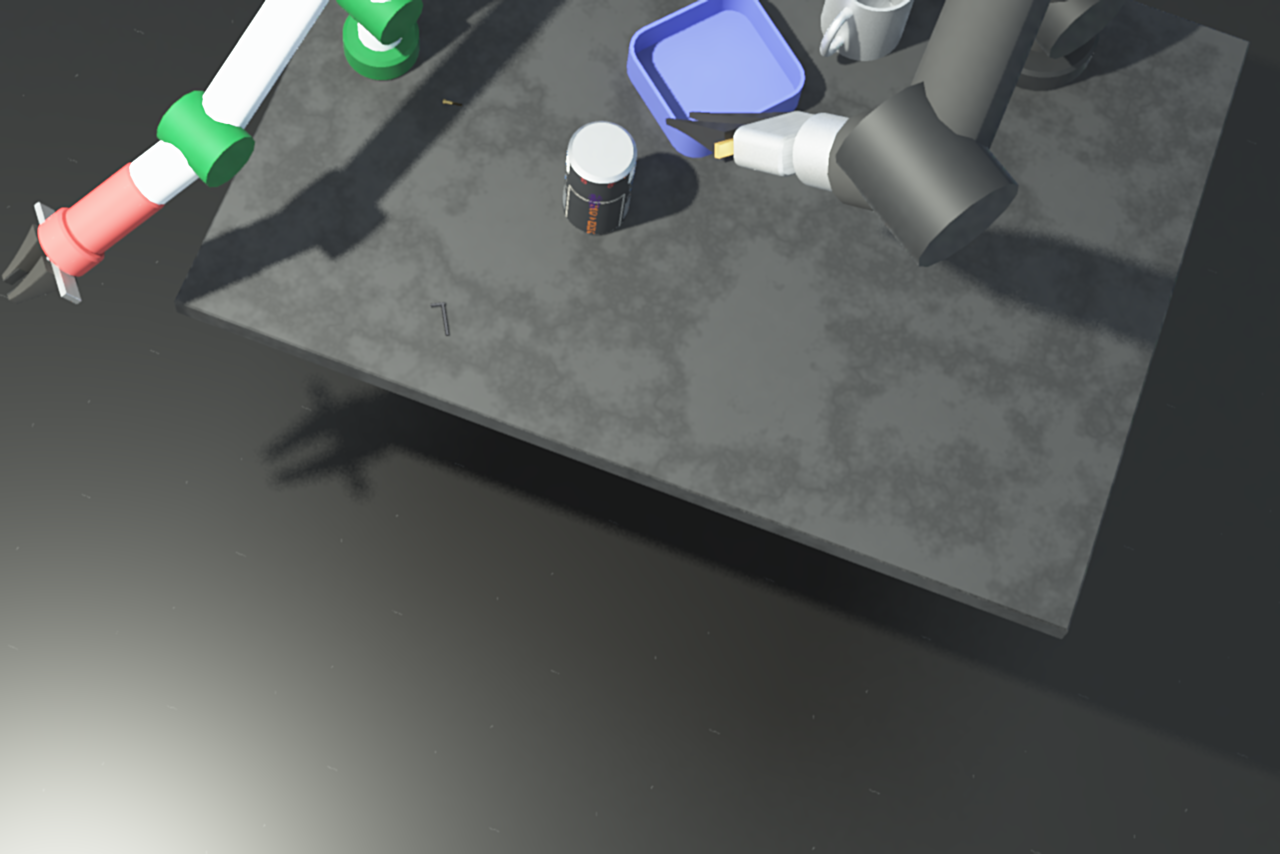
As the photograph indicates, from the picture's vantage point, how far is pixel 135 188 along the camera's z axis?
6.961ft

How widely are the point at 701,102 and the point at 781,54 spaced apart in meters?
0.095

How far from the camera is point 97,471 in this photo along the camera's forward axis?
2.914m

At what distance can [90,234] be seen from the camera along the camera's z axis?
2141 millimetres

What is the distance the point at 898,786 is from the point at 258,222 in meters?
1.042

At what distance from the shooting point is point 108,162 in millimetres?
3059

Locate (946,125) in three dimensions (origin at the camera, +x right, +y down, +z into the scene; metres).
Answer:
(0.234, -0.230, 1.838)

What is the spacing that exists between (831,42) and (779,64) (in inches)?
2.97

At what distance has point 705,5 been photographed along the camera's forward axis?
2.459 m

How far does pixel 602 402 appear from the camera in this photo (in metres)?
2.333

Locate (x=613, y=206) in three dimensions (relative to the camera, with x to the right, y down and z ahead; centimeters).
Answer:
(-2.6, -21.4, 233.9)

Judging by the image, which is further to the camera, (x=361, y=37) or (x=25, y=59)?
(x=25, y=59)

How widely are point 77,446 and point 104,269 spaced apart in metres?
0.236

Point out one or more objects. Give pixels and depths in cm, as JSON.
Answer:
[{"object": "can", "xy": [599, 177], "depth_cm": 228.3}, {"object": "tray", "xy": [713, 65], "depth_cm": 246.9}]

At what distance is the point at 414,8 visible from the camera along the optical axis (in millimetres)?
2358

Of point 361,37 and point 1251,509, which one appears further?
point 1251,509

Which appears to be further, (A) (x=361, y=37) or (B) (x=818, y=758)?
(B) (x=818, y=758)

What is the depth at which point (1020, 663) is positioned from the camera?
291.6 cm
